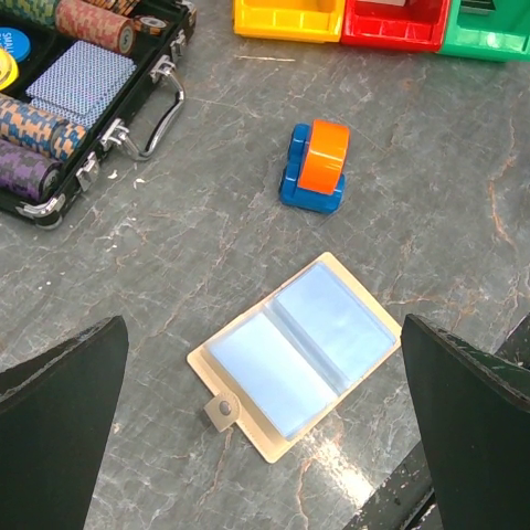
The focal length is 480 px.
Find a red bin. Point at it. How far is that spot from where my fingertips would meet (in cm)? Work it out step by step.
Where the fingertips would meet: pixel (263, 326), depth ≈ 14.9 cm
Red bin: pixel (404, 28), depth ≈ 53.8 cm
Forward = object depth − fingertip depth = 53.8 − 14.9 = 38.9 cm
Right of the fingertips ≈ 15.4 cm
Down from the fingertips ≈ -28.9 cm
Straight-line distance = √(forward² + right² + down²) = √(38.9² + 15.4² + (-28.9)²) = 50.8 cm
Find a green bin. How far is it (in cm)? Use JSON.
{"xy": [495, 35], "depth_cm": 55.3}
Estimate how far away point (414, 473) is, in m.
0.366
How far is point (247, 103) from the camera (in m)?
0.508
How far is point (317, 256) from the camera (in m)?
0.437
